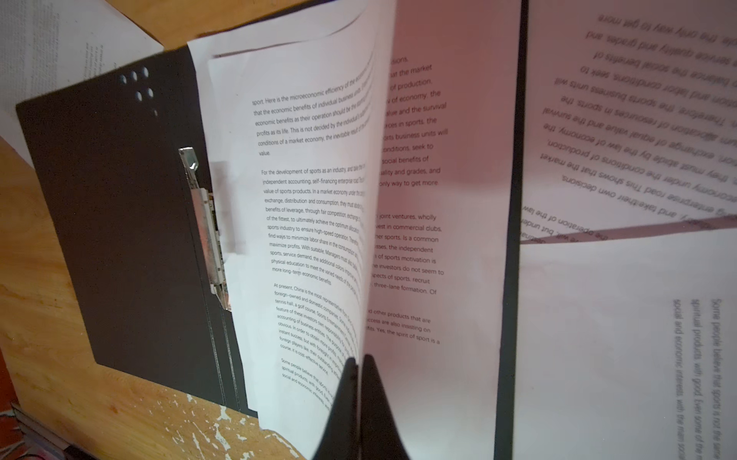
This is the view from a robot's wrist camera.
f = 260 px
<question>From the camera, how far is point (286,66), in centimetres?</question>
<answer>16.8 cm</answer>
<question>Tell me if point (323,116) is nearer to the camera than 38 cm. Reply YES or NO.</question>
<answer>YES</answer>
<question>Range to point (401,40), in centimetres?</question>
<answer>14.2 cm</answer>
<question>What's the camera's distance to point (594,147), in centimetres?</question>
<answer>12.2 cm</answer>
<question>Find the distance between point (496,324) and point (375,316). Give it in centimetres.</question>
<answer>7.6 cm</answer>
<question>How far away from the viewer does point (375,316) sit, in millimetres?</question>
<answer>181 mm</answer>
